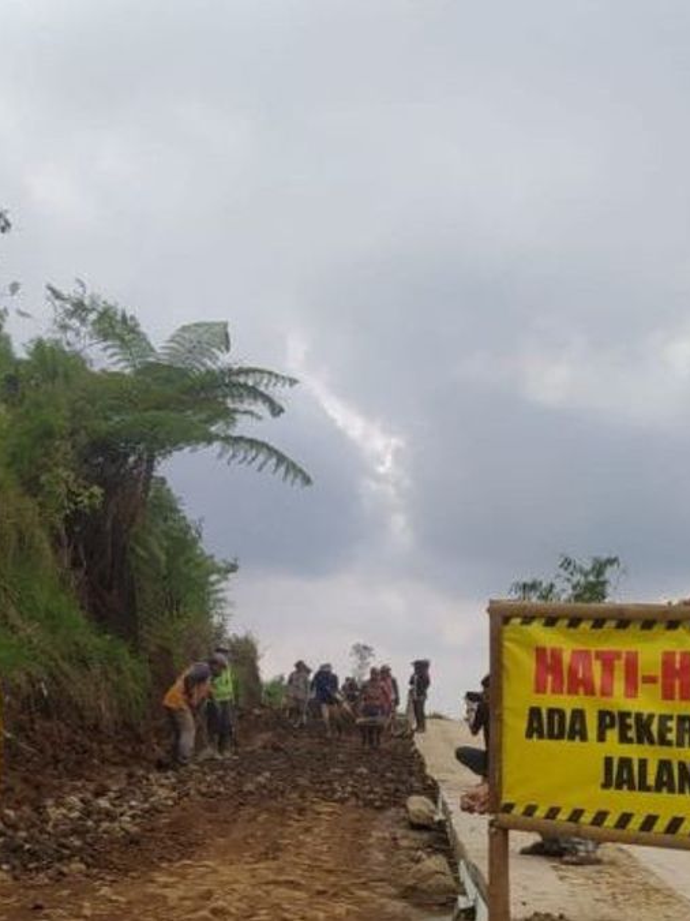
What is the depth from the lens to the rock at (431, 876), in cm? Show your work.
Opposite edges: (402, 886), (459, 886)
True span parallel to the image plane ≈ 31.7 cm
Span in the image = 459 - 402 = 57 px
Focal length ≈ 1410 px
Depth = focal length × true span / span in the image = 1410 × 31.7 / 57 = 784.2 cm
